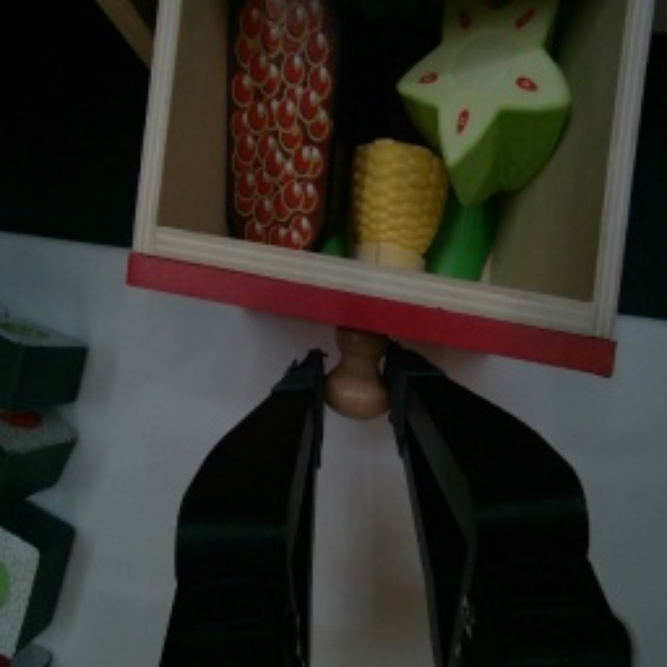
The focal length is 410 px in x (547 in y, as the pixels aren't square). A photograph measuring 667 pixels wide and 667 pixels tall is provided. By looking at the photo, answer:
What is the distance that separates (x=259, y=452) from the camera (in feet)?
0.290

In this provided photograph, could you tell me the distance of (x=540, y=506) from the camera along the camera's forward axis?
0.236 feet

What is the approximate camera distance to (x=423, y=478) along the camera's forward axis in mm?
117

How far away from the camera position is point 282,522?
0.073 meters

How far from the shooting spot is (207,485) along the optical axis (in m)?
0.078

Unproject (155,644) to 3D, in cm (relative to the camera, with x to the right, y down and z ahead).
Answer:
(-10.5, 13.7, 23.9)

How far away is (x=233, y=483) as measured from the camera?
79mm

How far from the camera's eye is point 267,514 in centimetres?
7.3

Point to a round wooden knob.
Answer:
[355, 397]

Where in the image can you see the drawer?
(235, 282)

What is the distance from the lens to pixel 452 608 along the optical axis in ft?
0.331
